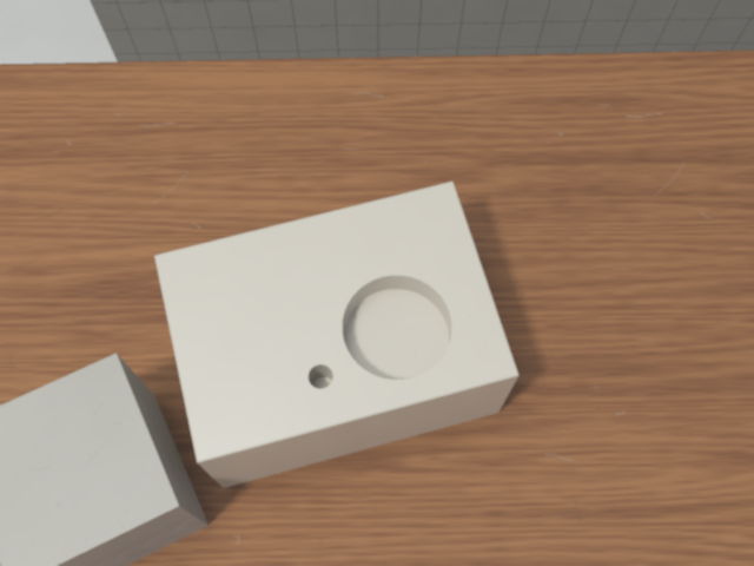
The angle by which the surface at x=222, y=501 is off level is 0 deg.
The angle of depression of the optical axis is 69 deg.
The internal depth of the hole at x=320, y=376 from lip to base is 0.02 m.
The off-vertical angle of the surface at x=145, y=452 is 90 deg.
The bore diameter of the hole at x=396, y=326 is 0.04 m.
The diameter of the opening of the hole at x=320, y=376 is 0.01 m.
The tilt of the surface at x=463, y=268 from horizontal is 0 deg.
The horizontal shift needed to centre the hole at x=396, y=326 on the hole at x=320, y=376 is 0.03 m.
